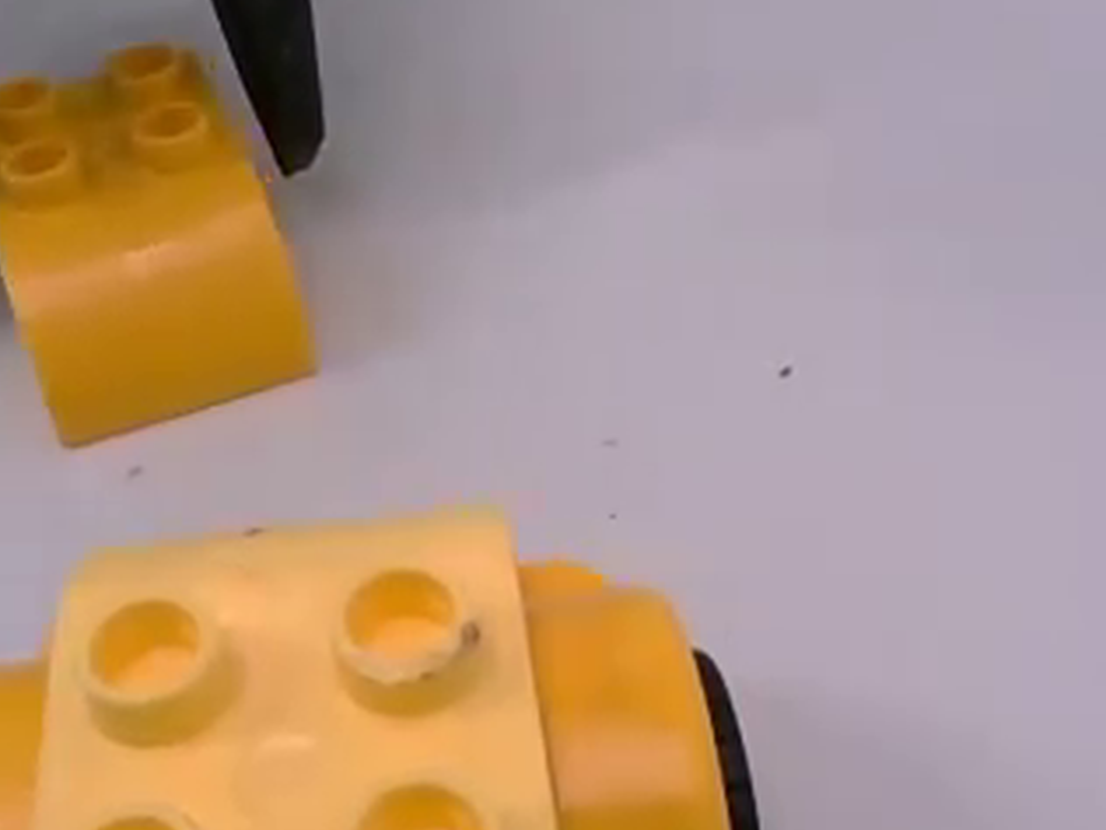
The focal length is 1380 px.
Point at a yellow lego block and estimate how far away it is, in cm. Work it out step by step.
Location: (134, 232)
Opposite edges: (5, 275), (262, 195)
Apparent size = √((262 − 5)² + (275 − 195)²) = 269 px
Real size ≈ 3.1 cm
Depth = focal length × real size / apparent size = 1380 × 3.1 / 269 = 15.9 cm
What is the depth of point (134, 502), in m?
0.16
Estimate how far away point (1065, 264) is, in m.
0.17
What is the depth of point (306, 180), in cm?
19.9
